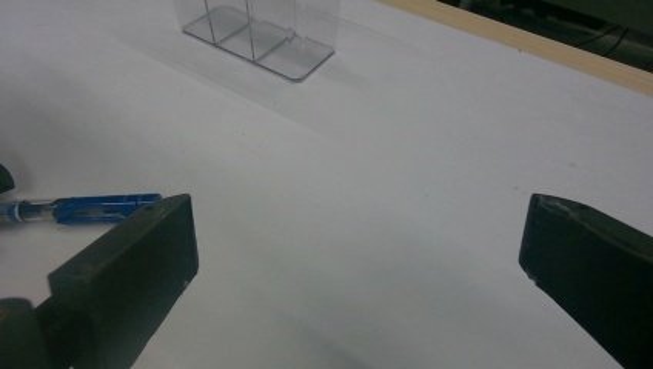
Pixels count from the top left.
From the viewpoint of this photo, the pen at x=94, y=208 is 16.7 centimetres away.
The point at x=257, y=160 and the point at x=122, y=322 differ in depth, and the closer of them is the point at x=122, y=322.
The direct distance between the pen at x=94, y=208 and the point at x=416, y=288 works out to 16.6 centimetres.
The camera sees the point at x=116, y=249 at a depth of 6.1 centimetres.
